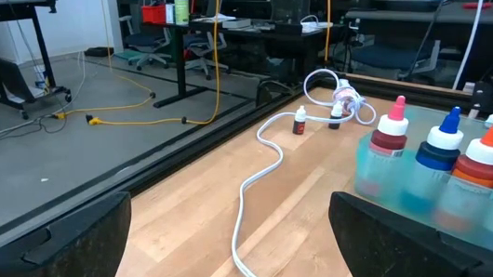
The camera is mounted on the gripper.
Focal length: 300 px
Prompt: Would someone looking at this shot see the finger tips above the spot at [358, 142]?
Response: No.

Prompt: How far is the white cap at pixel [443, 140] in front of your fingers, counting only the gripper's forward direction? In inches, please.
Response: Approximately 7.5 in.

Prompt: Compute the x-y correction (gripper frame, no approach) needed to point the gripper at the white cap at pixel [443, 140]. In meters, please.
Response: 0.228 m right; 0.033 m down.

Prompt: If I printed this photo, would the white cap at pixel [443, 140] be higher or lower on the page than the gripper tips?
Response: Higher.

